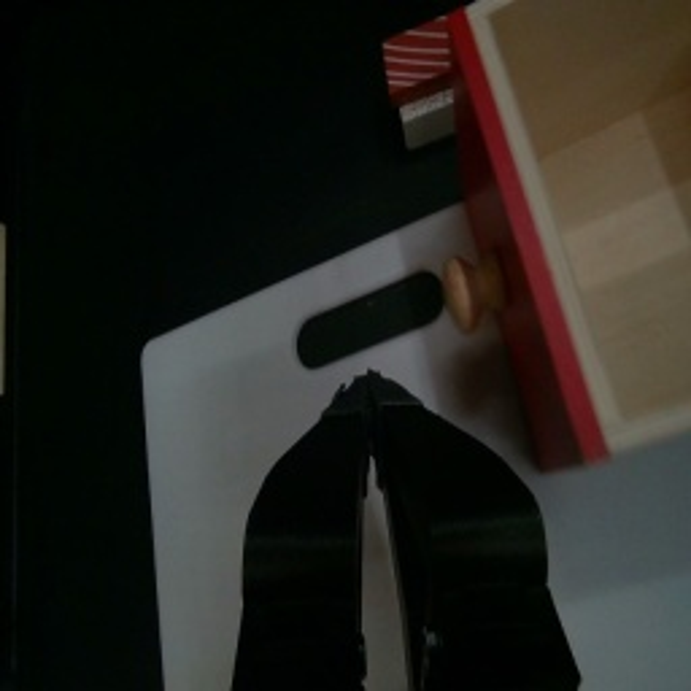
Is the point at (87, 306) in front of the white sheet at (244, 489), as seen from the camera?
No
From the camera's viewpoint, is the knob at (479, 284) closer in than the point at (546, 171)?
Yes
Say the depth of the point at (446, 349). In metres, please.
0.215 metres
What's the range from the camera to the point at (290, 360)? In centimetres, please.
23.4 centimetres
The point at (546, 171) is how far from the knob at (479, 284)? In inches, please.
3.5 inches
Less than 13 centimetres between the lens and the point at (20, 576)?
No
